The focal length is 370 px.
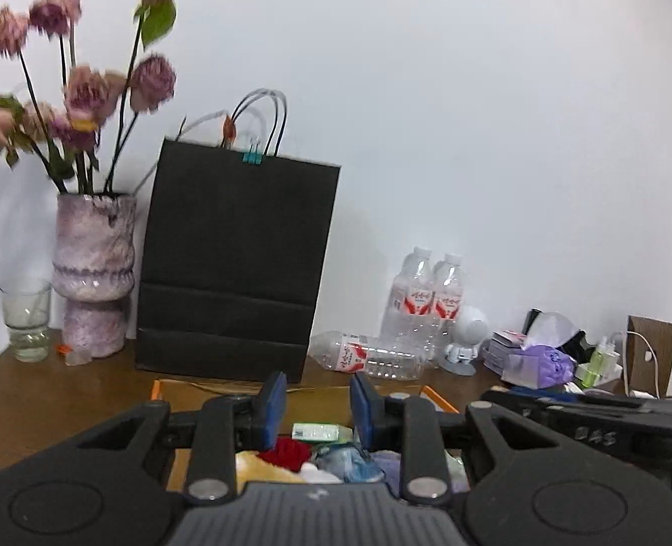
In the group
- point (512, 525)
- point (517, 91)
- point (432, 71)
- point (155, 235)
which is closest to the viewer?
point (512, 525)

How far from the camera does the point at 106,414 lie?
14.36 inches

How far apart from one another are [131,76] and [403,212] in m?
0.513

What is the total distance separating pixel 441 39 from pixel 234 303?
634mm

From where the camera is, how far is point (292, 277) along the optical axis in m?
0.533

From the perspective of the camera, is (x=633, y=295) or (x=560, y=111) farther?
(x=633, y=295)

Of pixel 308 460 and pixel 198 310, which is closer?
pixel 308 460

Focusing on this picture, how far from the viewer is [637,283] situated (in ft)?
3.211

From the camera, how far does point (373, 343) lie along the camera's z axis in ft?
2.107

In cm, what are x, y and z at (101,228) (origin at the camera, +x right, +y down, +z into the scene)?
(-31.7, -6.4, 43.7)

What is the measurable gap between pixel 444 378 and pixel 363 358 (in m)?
0.189

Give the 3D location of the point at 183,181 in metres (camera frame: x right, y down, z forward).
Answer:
(-0.206, -0.125, 0.468)

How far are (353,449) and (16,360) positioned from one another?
494 millimetres

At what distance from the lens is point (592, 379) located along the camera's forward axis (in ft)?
2.448

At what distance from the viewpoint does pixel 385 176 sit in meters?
0.663

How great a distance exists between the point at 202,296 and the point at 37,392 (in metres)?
0.275

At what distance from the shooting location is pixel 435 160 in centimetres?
68.2

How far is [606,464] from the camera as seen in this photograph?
55 mm

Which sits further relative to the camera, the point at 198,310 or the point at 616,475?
the point at 198,310

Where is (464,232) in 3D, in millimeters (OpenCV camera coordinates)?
(264, -83, 736)

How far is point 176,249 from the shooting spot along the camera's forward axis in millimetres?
480

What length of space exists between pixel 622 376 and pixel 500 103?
2.755 ft

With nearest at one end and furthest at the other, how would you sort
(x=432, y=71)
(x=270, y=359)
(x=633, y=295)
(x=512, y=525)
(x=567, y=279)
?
1. (x=512, y=525)
2. (x=270, y=359)
3. (x=432, y=71)
4. (x=567, y=279)
5. (x=633, y=295)
